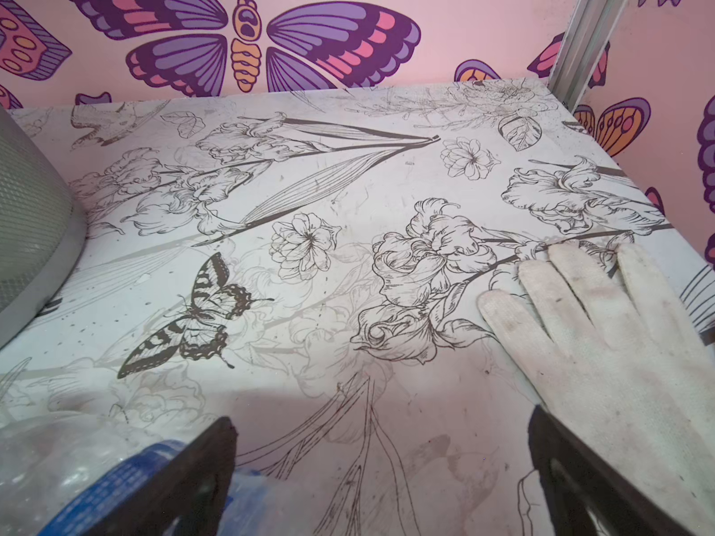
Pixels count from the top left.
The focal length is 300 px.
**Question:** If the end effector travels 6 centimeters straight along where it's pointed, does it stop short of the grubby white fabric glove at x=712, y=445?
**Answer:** no

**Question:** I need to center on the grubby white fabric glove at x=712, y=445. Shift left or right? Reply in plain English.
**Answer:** To line up with the grubby white fabric glove at x=712, y=445, the gripper must shift right.

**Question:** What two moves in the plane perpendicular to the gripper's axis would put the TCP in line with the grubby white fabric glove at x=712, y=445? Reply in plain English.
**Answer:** The alignment correction needed for the grubby white fabric glove at x=712, y=445 in the end effector's frame is 16.4 centimeters to the right and 5.5 centimeters down.

